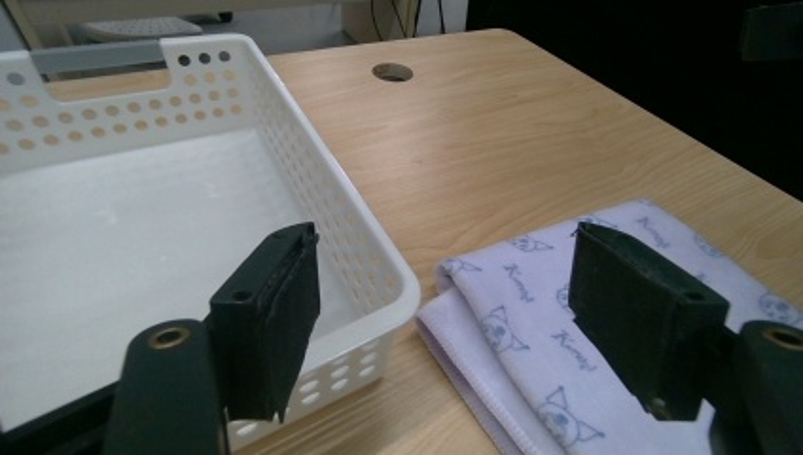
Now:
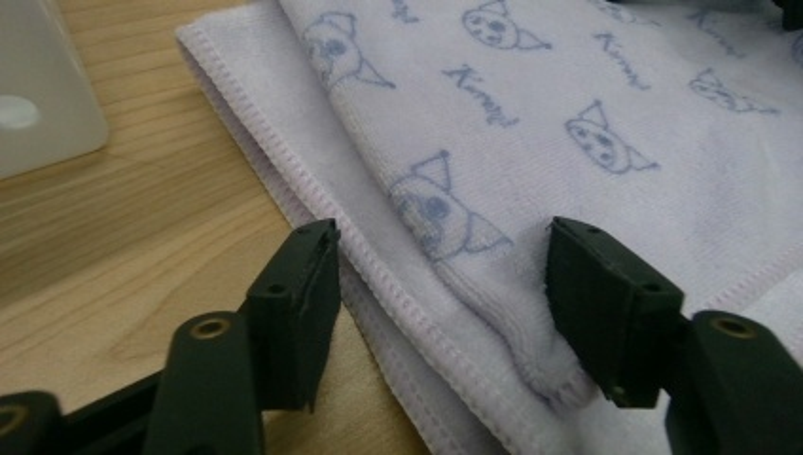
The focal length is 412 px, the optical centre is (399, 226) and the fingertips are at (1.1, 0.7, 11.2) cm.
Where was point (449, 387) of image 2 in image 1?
out of view
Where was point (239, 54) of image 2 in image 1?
[447, 323]
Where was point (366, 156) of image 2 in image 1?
[522, 391]
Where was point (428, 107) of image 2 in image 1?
[548, 355]
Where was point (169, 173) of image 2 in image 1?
[413, 389]
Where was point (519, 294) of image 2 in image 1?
out of view
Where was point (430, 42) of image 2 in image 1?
[542, 314]
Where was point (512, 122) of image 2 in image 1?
[593, 368]
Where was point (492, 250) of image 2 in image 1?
[592, 440]
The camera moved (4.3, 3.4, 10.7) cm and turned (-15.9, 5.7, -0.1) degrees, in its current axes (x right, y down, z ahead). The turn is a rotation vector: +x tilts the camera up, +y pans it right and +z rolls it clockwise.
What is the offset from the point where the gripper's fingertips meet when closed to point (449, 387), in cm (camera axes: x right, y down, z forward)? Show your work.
Match in image 1: out of view, so can't triangulate
Estimated depth ≈ 8.3 cm
Right of the camera = (x − centre x) × depth / focal length = (449 − 399) × 8.3 / 412 = 1.0 cm
Down from the camera = (y − centre y) × depth / focal length = (387 − 226) × 8.3 / 412 = 3.2 cm
Offset = (right, down, depth) − fingertips = (1.0, 3.2, 8.3) − (1.1, 0.7, 11.2) = (-0.1, 2.5, -2.9) cm
Between the fingers? maybe
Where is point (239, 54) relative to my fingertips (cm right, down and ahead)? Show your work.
Match in image 1: (447, 323)
Lens distortion: small
Without the rotation = (447, 323) rotated by (15.9, -5.7, 0.1) degrees = (405, 207)
Parallax in x = 405 − 239 = 166 px
Pixels from centre = 405 − 399 = 6 px
Depth = (focal length × move right − pixels from centre × move ahead) / parallax = (412 × 4.3 − 6 × 10.7) / 166 = (1771.6 − 64.2) / 166 = 1707.4 / 166 = 10.3 cm
Right of the camera = (x − centre x) × depth / focal length = (239 − 399) × 10.3 / 412 = -4.0 cm
Down from the camera = (y − centre y) × depth / focal length = (54 − 226) × 10.3 / 412 = -4.3 cm
Offset = (right, down, depth) − fingertips = (-4.0, -4.3, 10.3) − (1.1, 0.7, 11.2) = (-5.1, -5.0, -0.9) cm
Between the fingers? no
